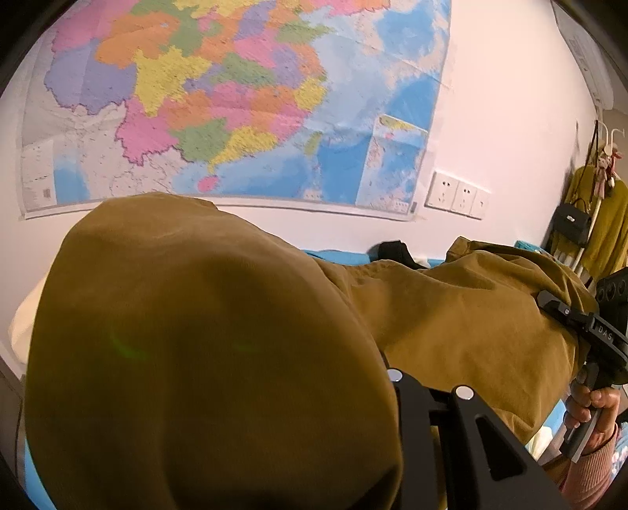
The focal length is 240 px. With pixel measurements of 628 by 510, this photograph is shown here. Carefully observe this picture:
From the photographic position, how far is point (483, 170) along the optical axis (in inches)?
17.78

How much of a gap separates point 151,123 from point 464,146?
61.1 cm

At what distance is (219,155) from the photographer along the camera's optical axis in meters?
0.331

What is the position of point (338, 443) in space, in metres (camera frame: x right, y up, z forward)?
(0.007, -0.046, 0.050)

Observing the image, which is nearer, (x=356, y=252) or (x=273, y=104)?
(x=273, y=104)

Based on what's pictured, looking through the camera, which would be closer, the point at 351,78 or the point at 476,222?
the point at 351,78

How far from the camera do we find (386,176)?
41.7 cm

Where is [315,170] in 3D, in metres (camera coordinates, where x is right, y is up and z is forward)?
(0.005, 0.162, 0.385)

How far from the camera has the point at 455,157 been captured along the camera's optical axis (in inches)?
16.51

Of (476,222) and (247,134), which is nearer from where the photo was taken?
(247,134)

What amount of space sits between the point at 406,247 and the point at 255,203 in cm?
31.3

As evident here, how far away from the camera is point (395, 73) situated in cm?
30.4

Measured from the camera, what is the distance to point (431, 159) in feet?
1.355

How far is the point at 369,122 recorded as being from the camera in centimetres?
35.1

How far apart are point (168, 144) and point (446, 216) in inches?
23.44

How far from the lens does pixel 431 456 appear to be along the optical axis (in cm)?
4.2

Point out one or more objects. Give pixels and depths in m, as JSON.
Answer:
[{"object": "wall map", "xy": [235, 98], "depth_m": 0.284}]

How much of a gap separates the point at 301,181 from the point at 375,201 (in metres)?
0.149
